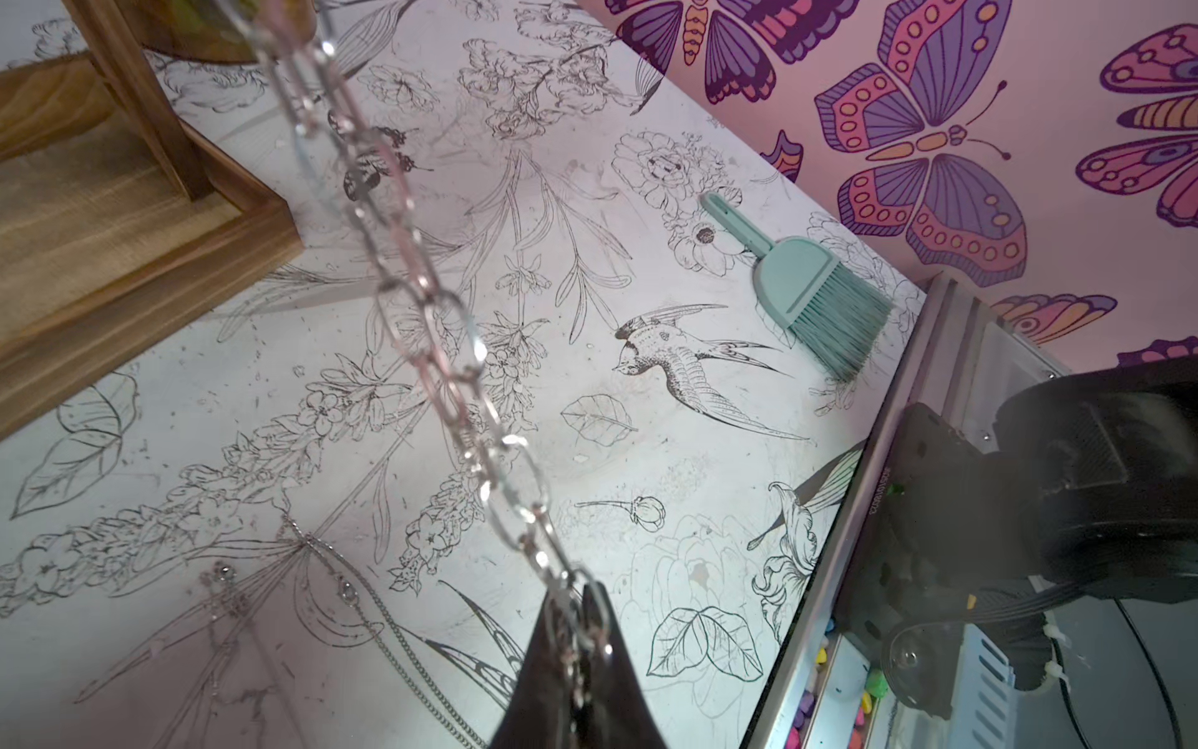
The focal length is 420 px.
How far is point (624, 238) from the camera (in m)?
0.35
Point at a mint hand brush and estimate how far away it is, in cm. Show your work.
Position in the image: (817, 300)
Endpoints: (711, 193), (871, 348)
Apparent size = sqrt((871 - 711)^2 + (348 - 193)^2) = 223 px
Real size: about 19.3 cm
Depth = focal length * real size / apparent size = 420 * 19.3 / 223 = 36.3 cm
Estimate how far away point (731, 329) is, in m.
0.34
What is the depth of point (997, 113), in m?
0.37
